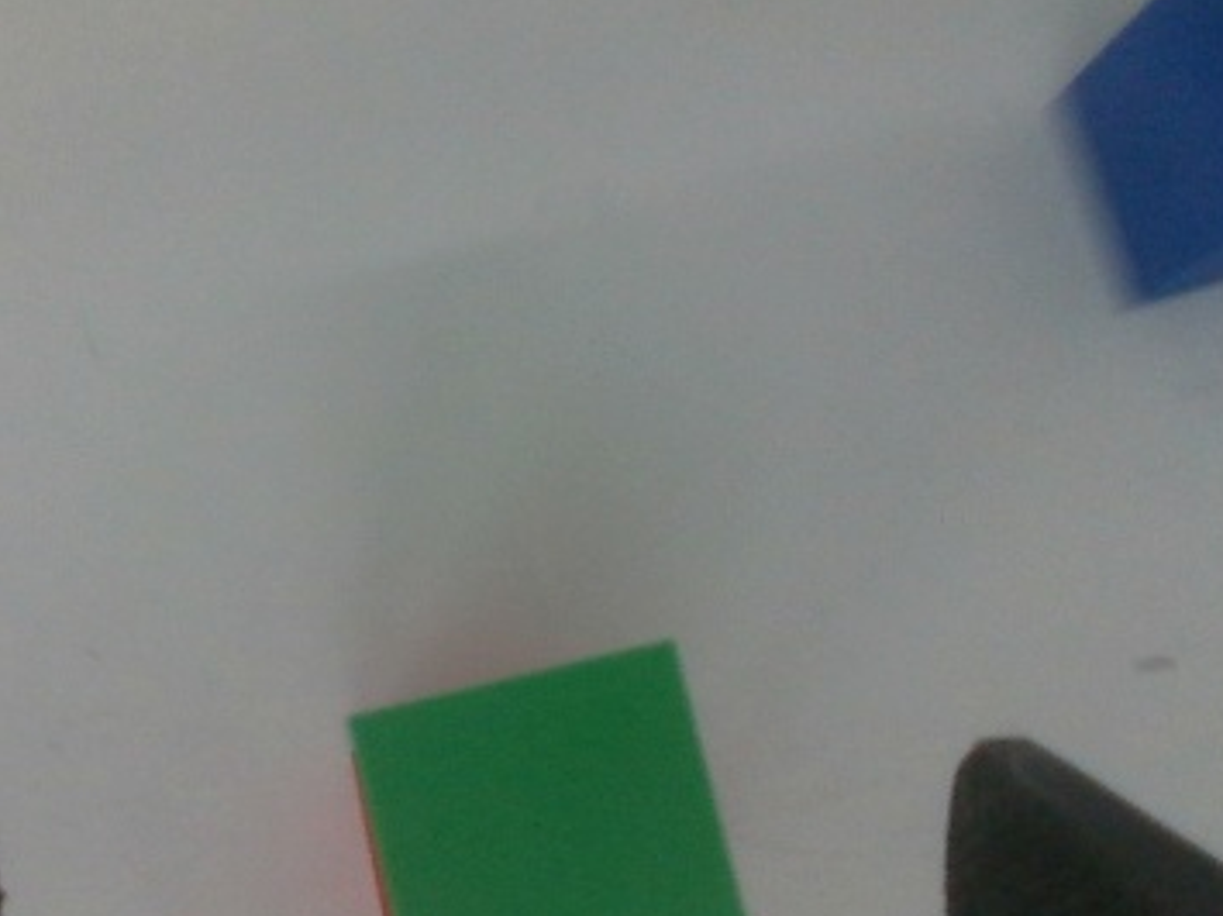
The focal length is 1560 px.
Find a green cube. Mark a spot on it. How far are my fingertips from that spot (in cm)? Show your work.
Where the fingertips would meet: pixel (488, 889), depth ≈ 11.9 cm
Green cube: pixel (549, 845), depth ≈ 20.6 cm
Forward = object depth − fingertip depth = 20.6 − 11.9 = 8.7 cm
Right of the fingertips ≈ 1.1 cm
Down from the fingertips ≈ 1.7 cm
Distance = √(forward² + right² + down²) = √(8.7² + 1.1² + 1.7²) = 8.9 cm
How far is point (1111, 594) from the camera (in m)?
0.324
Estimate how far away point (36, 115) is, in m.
0.331
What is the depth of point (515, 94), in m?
0.339
